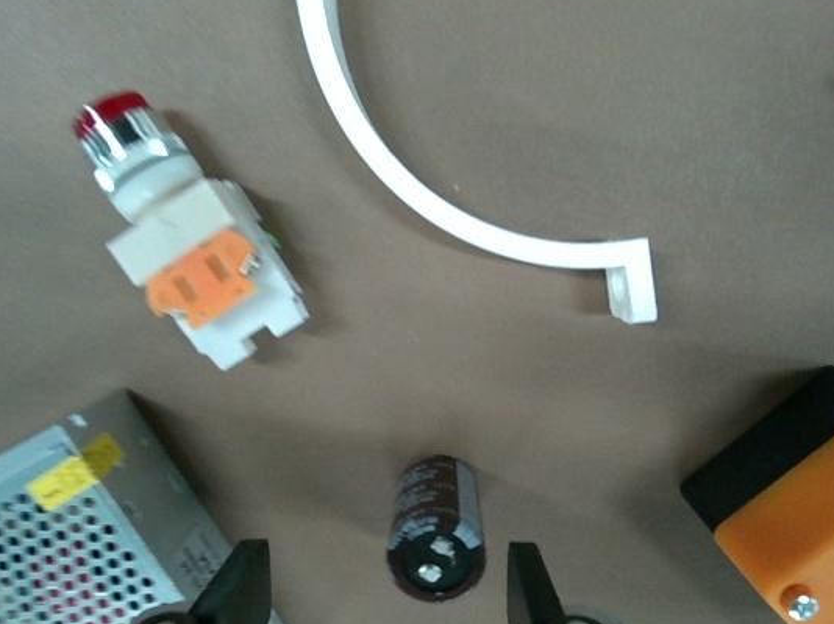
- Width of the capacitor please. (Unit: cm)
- 3cm
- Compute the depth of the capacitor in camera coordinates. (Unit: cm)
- 17cm
